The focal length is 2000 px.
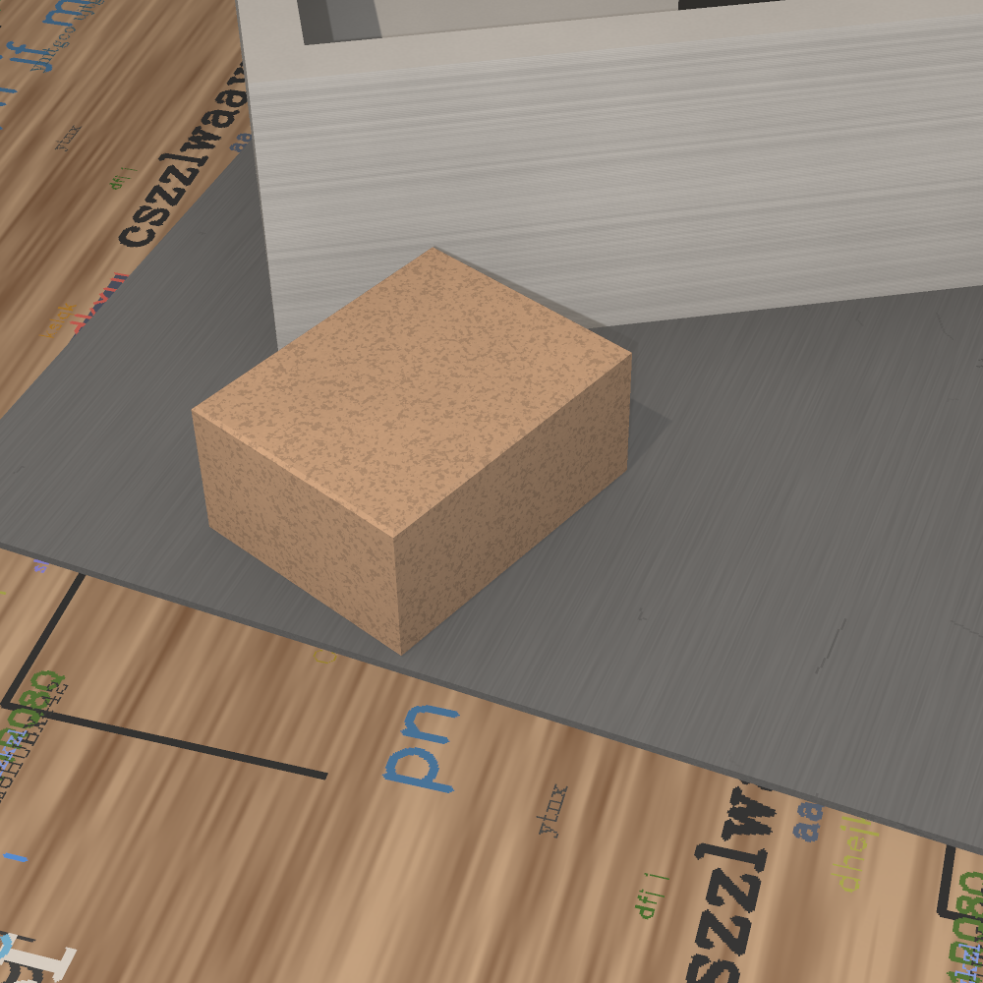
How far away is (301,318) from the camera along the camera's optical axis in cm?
45.7

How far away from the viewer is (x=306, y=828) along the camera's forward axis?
0.370 meters

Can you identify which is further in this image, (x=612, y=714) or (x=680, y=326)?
(x=680, y=326)

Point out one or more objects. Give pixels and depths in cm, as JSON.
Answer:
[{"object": "box", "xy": [414, 444], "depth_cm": 39.2}]

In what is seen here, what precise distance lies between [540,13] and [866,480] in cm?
20.4

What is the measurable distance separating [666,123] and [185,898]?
195mm

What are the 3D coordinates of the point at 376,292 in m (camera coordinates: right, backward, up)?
(-0.024, -0.427, 0.043)

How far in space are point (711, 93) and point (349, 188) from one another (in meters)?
0.081

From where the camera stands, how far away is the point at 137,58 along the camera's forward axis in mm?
567

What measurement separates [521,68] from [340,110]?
3.9cm

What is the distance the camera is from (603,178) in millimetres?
444

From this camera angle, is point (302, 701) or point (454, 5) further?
point (454, 5)

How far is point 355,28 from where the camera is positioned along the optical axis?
56.7cm

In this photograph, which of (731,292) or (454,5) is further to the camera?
(454,5)

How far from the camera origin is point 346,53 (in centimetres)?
42.1

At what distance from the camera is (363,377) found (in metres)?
0.407

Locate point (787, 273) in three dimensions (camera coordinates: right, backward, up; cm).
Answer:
(7.0, -47.1, 5.1)

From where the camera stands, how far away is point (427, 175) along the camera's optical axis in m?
0.436
